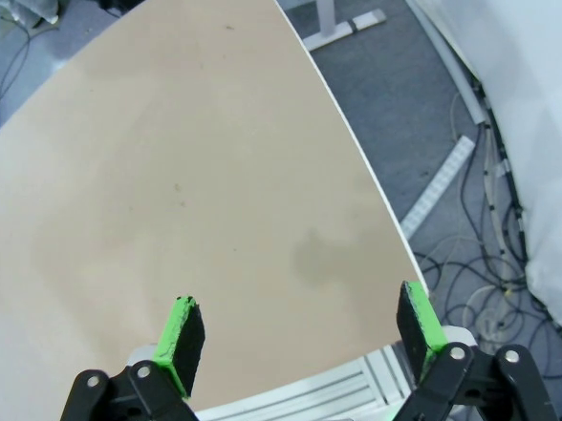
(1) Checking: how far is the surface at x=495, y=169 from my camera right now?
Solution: 104.9 centimetres
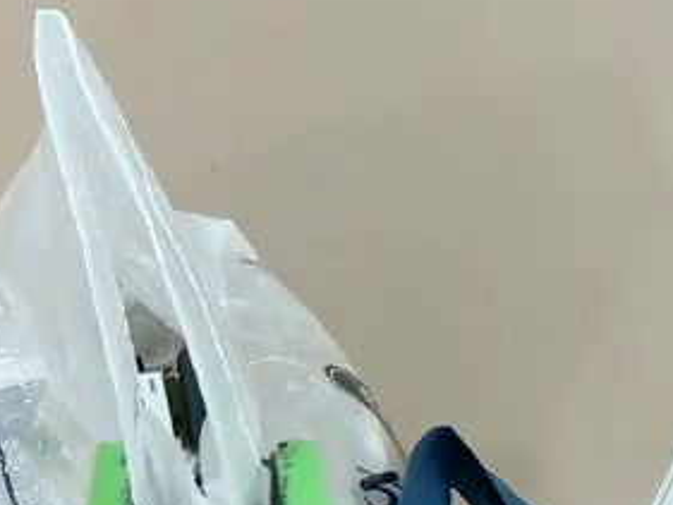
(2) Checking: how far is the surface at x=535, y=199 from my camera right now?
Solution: 50.4 centimetres
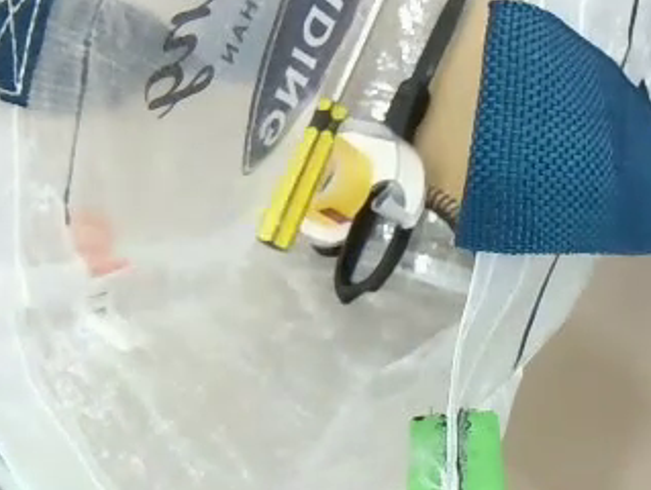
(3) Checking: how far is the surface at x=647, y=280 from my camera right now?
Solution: 36.9 centimetres
